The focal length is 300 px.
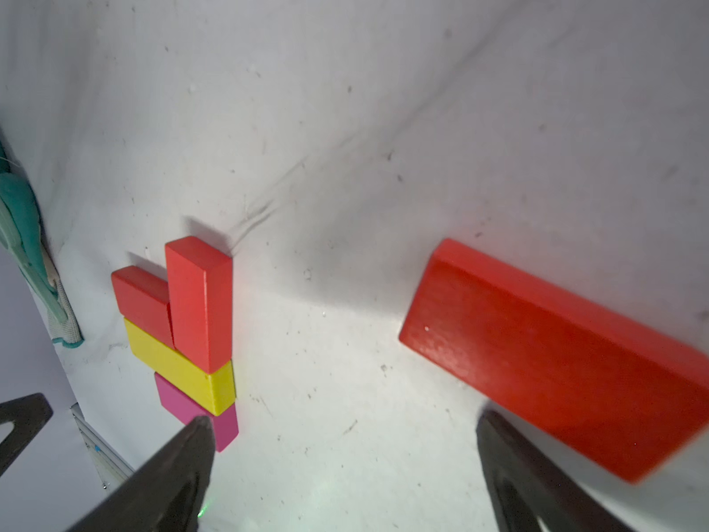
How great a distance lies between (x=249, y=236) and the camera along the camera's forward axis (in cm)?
12.6

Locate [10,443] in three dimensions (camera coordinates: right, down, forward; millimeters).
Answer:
(-181, 87, 151)

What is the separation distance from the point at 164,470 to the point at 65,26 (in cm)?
20.3

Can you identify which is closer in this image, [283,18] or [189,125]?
[283,18]

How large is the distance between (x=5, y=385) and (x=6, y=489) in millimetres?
166

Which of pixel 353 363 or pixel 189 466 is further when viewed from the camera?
pixel 353 363

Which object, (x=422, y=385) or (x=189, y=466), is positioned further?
(x=422, y=385)

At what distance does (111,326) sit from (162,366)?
0.113 meters

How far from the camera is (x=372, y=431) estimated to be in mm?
126

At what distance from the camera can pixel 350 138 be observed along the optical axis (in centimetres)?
8.9

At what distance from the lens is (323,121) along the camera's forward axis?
0.092 metres

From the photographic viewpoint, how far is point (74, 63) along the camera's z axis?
0.150 meters

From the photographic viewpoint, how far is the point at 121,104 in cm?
14.0

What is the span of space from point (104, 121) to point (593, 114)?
0.209 meters

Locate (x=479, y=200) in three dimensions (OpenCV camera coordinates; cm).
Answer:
(3.2, -1.6, 7.8)

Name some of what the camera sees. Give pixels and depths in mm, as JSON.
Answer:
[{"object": "lone red block", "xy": [569, 364], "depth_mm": 67}]

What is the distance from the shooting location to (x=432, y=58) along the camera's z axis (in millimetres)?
73

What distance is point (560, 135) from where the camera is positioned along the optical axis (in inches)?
2.62
